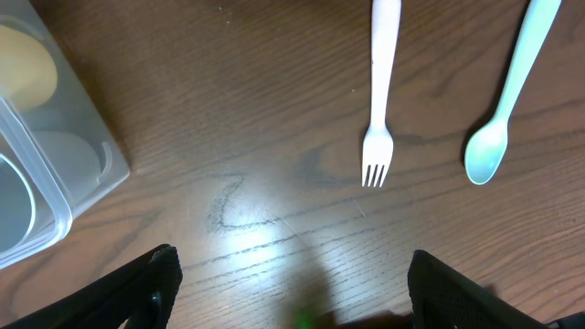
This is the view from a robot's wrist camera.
From the fingertips, the distance to the container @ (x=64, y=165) comes to 17.2 cm.
The separation between the fingertips and the fork measures 17.8 cm.
For alignment with the pale blue spoon, the direction of travel is right.
